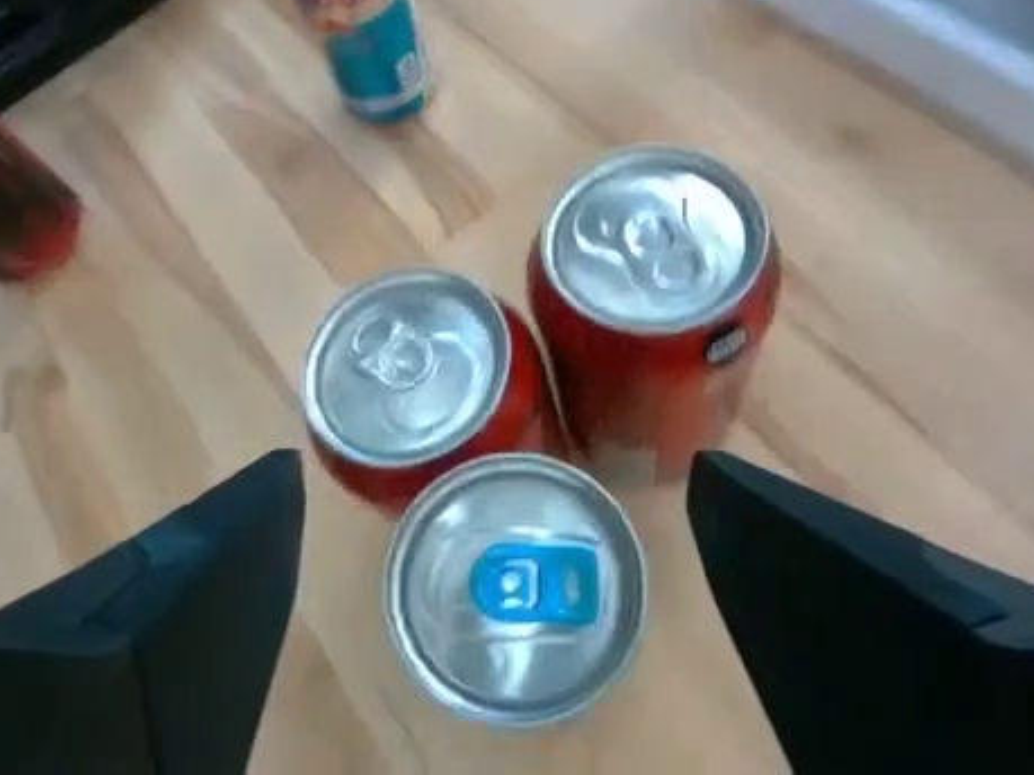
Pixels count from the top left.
1. How wide is the glossy metal can at pixel (519, 559) where the fingers would close on it? (Unit: centimetres)
5.1 cm
2. How far back from the lens is the glossy metal can at pixel (519, 559)? (Unit: centimetres)
14.5 cm
